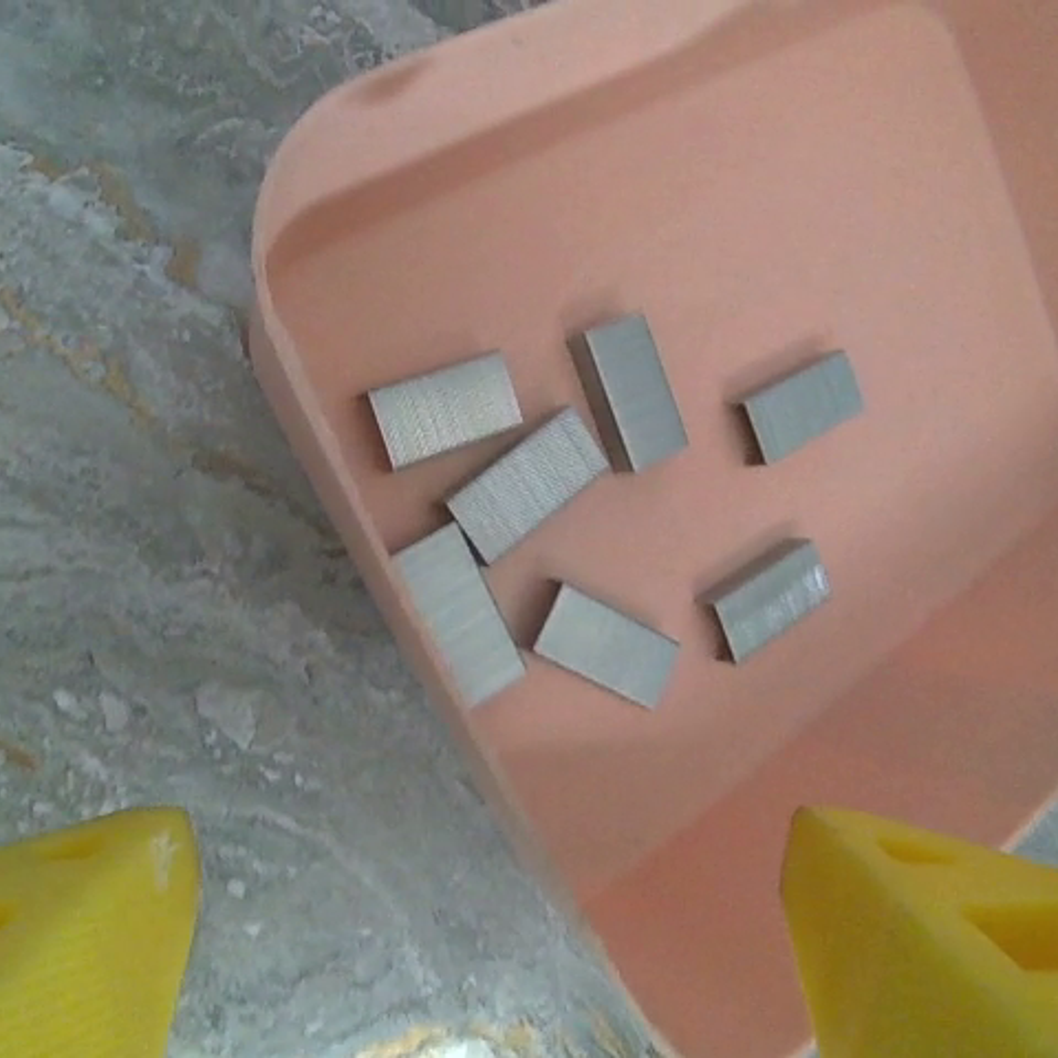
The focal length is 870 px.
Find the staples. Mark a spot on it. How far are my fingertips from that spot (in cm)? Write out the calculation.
Where the fingertips would meet: at (490, 855), depth ≈ 9.3 cm
Staples: at (523, 486), depth ≈ 13.7 cm
Forward = object depth − fingertip depth = 13.7 − 9.3 = 4.4 cm
Right of the fingertips ≈ 0.6 cm
Down from the fingertips ≈ -4.2 cm
Straight-line distance = √(forward² + right² + down²) = √(4.4² + 0.6² + (-4.2)²) = 6.1 cm
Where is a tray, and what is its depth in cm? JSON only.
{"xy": [821, 133], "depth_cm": 16.7}
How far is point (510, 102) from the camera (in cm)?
11.6
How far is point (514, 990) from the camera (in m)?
0.145
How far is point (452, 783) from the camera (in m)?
0.140
